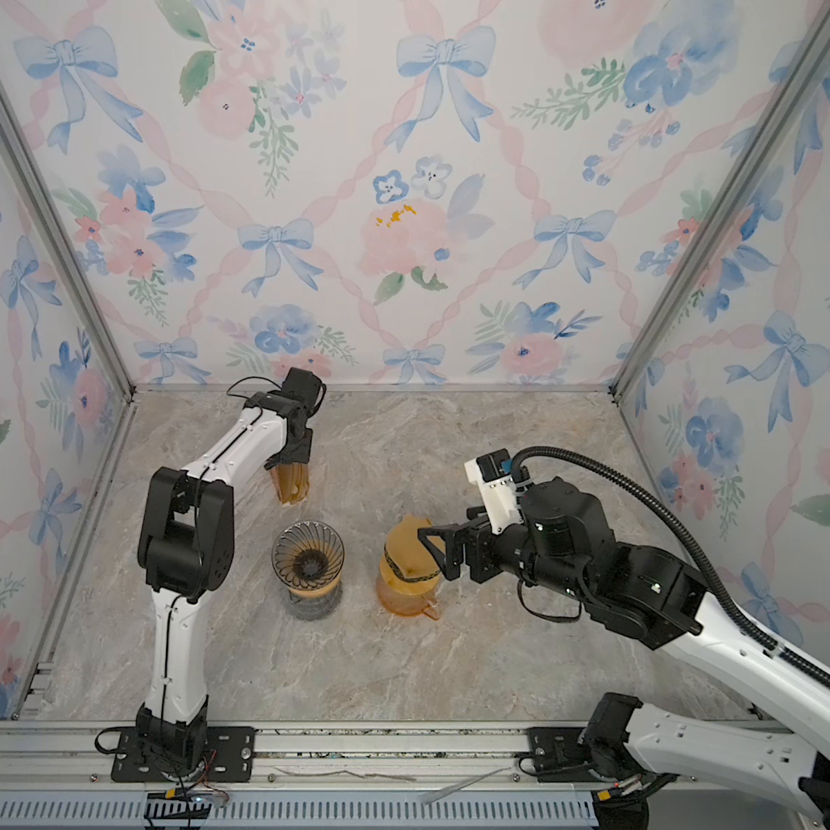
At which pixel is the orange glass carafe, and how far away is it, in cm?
(411, 604), 90.0 cm
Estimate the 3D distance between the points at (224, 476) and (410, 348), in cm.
73.2
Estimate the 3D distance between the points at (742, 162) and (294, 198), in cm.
76.6
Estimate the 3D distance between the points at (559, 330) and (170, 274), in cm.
85.6
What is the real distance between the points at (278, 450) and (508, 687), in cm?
52.9
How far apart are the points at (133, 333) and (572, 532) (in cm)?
102.2
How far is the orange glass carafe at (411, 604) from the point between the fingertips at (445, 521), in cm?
27.1
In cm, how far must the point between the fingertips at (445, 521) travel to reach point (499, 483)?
13.2
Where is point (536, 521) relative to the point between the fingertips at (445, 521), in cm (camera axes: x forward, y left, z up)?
-19.6, -5.0, 3.1
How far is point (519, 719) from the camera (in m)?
0.795
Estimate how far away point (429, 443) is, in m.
1.153
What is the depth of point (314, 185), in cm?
92.9
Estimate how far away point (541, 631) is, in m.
0.882
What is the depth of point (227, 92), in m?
0.813
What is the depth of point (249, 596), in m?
0.915
